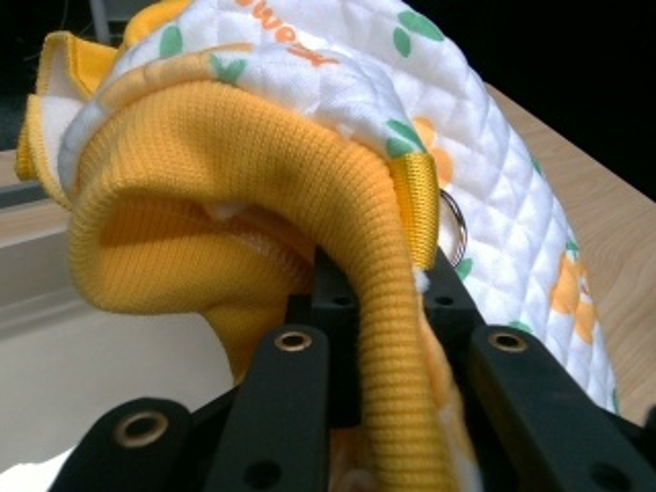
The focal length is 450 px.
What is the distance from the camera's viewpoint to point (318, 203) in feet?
0.282

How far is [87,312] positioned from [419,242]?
26.5cm

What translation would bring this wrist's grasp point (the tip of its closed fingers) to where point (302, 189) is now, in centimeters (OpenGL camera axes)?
(-1.5, 1.8, 2.7)

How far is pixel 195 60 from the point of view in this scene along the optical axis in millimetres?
86

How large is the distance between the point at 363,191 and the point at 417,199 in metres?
0.012

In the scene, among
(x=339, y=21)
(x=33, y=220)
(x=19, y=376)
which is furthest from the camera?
(x=33, y=220)

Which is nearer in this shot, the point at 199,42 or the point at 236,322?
the point at 199,42

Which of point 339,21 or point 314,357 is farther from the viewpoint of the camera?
point 339,21

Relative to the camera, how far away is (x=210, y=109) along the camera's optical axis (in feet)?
0.278

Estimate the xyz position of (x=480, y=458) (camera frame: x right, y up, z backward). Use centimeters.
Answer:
(2.2, -3.1, -6.4)

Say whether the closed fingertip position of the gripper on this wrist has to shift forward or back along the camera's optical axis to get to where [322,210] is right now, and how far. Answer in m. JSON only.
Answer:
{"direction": "back", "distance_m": 0.028}

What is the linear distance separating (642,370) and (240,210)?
372 millimetres

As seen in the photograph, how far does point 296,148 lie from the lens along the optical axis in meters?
0.084

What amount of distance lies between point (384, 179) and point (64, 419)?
0.244 meters

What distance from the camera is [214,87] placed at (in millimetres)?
86

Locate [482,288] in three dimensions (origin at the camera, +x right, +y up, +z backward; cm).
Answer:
(3.9, -1.1, -11.3)

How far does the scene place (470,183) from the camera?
0.124 m

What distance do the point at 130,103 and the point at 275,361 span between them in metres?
0.060

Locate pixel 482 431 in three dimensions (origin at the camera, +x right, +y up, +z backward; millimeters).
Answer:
(24, -28, -67)

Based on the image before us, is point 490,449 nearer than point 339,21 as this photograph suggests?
Yes

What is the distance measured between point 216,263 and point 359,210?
0.133 ft

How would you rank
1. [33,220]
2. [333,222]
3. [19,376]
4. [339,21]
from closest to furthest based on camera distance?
[333,222] < [339,21] < [19,376] < [33,220]

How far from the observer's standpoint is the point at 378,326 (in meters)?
0.073

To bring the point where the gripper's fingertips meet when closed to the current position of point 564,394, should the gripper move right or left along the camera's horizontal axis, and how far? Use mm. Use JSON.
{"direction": "right", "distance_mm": 22}

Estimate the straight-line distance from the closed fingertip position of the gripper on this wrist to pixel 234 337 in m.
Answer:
0.040

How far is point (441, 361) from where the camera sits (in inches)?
2.90

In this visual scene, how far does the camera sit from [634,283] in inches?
15.94
